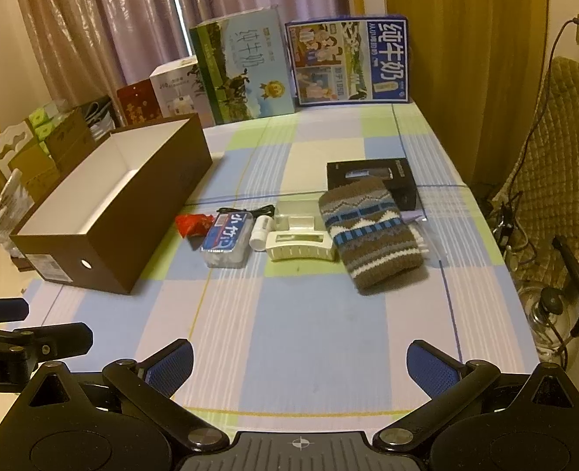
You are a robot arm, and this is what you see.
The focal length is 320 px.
Question: Which is closer to the camera if you compare the spot at x=432, y=122 and the spot at x=154, y=45?
Answer: The spot at x=432, y=122.

Question: Please report the distance between the lens and the spot at x=205, y=332. Report lengths in mm.
Answer: 355 mm.

Question: Depth of the spot at x=467, y=127 from the viewer, in mm?
Answer: 851 mm.

Question: The spot at x=217, y=333 is how far from the camera, in mm?
Answer: 352 mm.

Question: Where along the depth axis is the spot at x=102, y=344, counting from the camera, in mm?
Answer: 361 mm.

Question: Guess how far the spot at x=164, y=184 is from the lens. Report lengths in mm.
Answer: 496 mm.

Question: Using depth, how far is the spot at x=217, y=333 from the spot at x=467, y=127, in mm?
Answer: 913 mm.

Question: How far do you reckon the spot at x=205, y=332 is from the spot at x=102, y=344, in mm?
Answer: 154 mm.

